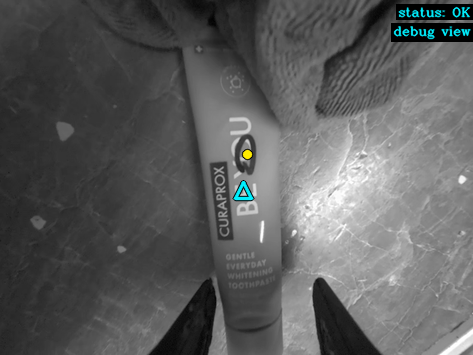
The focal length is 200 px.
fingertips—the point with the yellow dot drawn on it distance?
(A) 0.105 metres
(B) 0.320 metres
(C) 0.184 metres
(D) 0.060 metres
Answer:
(D) 0.060 metres
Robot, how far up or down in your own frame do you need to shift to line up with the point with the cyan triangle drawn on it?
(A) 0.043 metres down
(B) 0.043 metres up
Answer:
(B) 0.043 metres up
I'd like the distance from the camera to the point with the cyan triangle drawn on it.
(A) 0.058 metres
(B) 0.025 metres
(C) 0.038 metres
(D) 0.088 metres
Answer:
(D) 0.088 metres
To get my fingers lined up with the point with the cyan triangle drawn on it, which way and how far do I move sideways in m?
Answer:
0.009 metres left.
